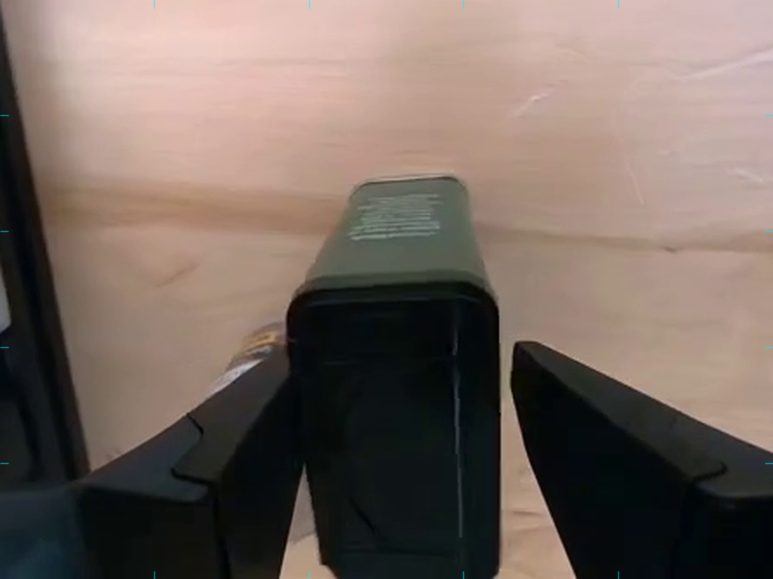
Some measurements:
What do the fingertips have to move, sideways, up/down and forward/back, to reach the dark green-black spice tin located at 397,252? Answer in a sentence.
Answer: The move that takes the tool tip to the dark green-black spice tin located at 397,252, in its own frame, is 0.1 inches to the left, 1.0 inches up and 0.2 inches back.
